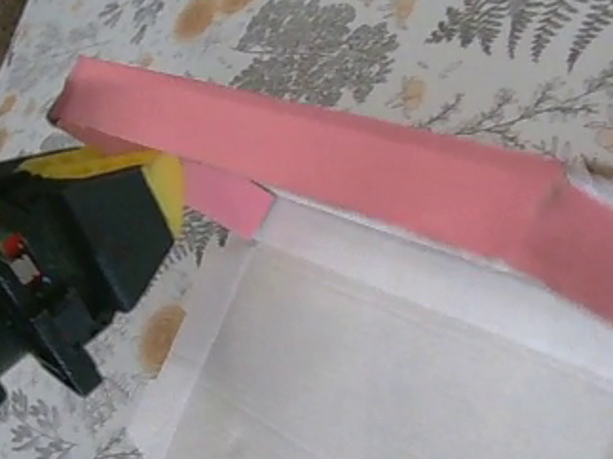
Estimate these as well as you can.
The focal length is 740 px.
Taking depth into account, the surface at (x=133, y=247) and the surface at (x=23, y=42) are 49.4 cm apart.
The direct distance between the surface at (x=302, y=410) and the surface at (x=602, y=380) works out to 13.6 cm.
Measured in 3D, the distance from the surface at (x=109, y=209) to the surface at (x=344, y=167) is 12.1 cm.
